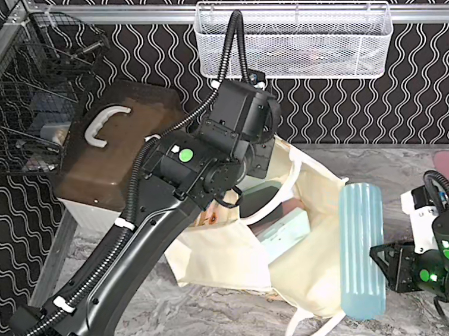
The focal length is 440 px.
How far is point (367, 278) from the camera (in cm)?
70.0
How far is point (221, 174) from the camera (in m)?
0.48
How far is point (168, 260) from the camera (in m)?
0.92
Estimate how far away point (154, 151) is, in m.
0.48
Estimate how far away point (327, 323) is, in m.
0.88
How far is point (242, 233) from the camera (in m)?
0.69
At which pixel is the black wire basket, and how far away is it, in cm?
(49, 59), 100.4 cm
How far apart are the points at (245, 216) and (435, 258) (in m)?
0.37
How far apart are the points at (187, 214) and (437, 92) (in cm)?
88.4
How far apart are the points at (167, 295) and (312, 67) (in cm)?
57.4
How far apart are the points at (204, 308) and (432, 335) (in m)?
0.47
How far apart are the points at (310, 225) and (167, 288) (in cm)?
34.1
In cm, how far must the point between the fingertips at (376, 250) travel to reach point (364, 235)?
3.0
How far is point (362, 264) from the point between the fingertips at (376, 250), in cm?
3.3
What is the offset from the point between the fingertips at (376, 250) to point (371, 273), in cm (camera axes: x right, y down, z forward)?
-0.8, 3.7, -0.3
